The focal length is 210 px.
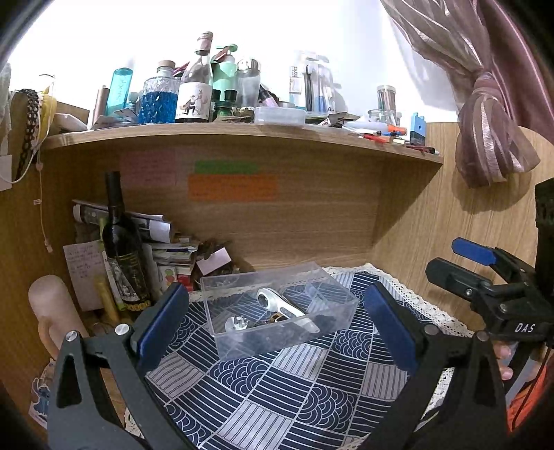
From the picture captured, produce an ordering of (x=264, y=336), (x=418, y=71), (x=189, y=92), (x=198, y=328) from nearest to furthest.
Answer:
1. (x=189, y=92)
2. (x=264, y=336)
3. (x=198, y=328)
4. (x=418, y=71)

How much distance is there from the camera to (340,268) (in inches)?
22.02

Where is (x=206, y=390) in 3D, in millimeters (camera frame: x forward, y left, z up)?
(221, 98, -235)

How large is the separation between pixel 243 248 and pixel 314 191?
0.227 metres

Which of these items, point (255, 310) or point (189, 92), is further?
point (255, 310)

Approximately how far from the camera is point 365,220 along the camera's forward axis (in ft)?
1.947

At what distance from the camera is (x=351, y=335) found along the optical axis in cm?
35.1

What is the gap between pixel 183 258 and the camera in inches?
14.54

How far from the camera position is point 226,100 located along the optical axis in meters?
0.306

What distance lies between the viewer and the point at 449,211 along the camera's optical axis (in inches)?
13.48

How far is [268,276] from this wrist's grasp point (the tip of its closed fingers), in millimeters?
332

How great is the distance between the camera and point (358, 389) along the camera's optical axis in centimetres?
22.8

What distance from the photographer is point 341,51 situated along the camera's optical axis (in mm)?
437

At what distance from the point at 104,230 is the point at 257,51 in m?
0.504

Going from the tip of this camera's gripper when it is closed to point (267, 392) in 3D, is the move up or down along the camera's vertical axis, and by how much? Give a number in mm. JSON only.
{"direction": "down", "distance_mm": 203}

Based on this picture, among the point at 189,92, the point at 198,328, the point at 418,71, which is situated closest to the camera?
the point at 189,92

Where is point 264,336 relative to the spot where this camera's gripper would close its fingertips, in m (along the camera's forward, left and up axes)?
(0.154, 0.018, -0.132)

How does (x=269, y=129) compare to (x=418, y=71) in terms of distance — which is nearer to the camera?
(x=269, y=129)

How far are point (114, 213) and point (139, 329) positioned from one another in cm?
28.9

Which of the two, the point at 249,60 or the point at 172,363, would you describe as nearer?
the point at 172,363

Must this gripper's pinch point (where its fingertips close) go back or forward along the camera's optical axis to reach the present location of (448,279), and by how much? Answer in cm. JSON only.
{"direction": "back", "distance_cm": 2.7}

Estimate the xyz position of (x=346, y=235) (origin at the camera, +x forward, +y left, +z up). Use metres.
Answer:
(0.593, -0.203, -0.034)

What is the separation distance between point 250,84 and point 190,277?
40.0 centimetres

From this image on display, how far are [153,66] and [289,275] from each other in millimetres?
602

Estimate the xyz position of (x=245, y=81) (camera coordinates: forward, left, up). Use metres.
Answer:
(0.319, 0.055, 0.257)

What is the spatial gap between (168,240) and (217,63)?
0.363m

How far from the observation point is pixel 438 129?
338mm
